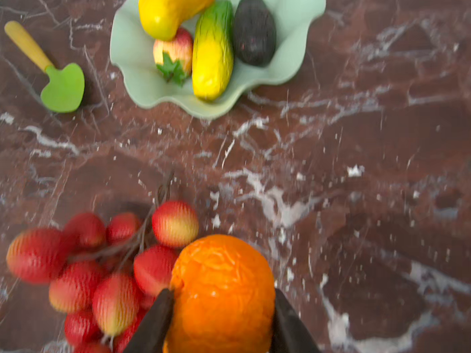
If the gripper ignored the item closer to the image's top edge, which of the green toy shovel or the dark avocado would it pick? The green toy shovel.
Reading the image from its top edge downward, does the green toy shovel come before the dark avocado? No.
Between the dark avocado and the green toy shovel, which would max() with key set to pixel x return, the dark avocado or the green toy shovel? The dark avocado.
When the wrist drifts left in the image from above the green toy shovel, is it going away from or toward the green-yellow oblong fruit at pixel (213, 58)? Away from.
